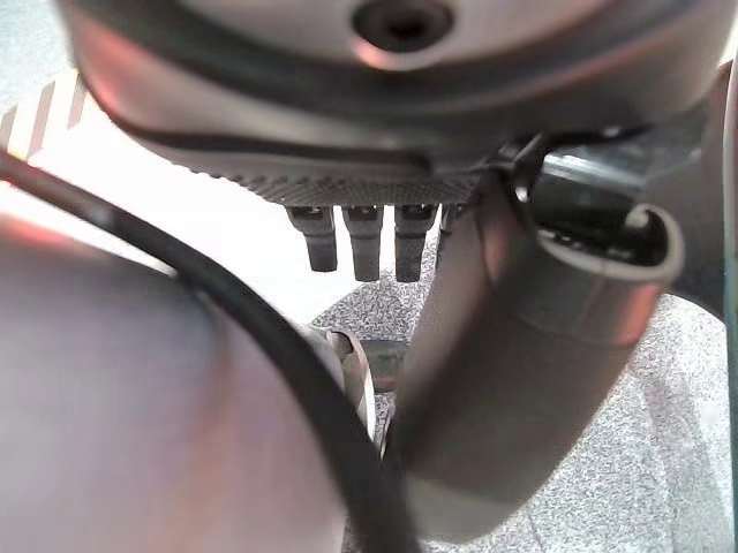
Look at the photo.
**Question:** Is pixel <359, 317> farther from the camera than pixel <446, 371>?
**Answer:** yes

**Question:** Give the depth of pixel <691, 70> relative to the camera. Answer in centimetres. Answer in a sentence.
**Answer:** The camera's distance to pixel <691, 70> comes out to 4.4 centimetres.

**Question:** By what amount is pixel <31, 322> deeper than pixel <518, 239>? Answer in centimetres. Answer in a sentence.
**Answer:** The difference in camera distance, pixel <31, 322> minus pixel <518, 239>, is 2.5 centimetres.

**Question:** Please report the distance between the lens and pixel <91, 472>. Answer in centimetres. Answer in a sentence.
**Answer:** From the viewpoint of this photo, pixel <91, 472> is 8.1 centimetres away.

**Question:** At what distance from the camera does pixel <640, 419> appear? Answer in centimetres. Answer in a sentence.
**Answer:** Relative to the camera, pixel <640, 419> sits at a depth of 52.4 centimetres.

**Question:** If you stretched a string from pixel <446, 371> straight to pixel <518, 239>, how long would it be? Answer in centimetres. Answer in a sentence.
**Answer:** A string stretched from pixel <446, 371> to pixel <518, 239> would measure 3.0 centimetres.

